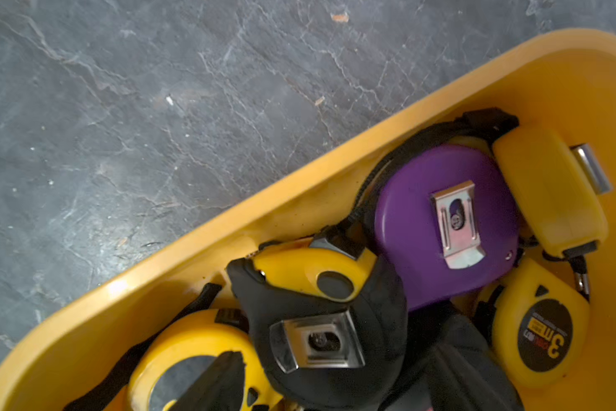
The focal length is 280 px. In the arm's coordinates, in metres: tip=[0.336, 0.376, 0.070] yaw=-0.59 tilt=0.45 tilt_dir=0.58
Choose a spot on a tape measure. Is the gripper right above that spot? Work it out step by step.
Tape measure: at (532, 312)
Where the gripper would land: (331, 354)
Gap right in the image ≈ 0.104 m
Gap up in the image ≈ 0.003 m
Image right, in the arm's axes = (cos(yaw), sin(yaw)) = (cos(-0.59), sin(-0.59)) = (0.831, -0.556)
Image up, in the arm's axes = (-sin(yaw), cos(yaw)) = (0.556, 0.831)
Move = gap right * image right + gap up * image up = 0.104 * (0.831, -0.556) + 0.003 * (0.556, 0.831) = (0.088, -0.055) m
New position = tip + move = (0.336, 0.376) + (0.088, -0.055) = (0.424, 0.321) m
Length of the move = sqrt(0.088^2 + (-0.055)^2) = 0.104 m
Lined up (within 0.02 m)? 0.104 >= 0.02, so no
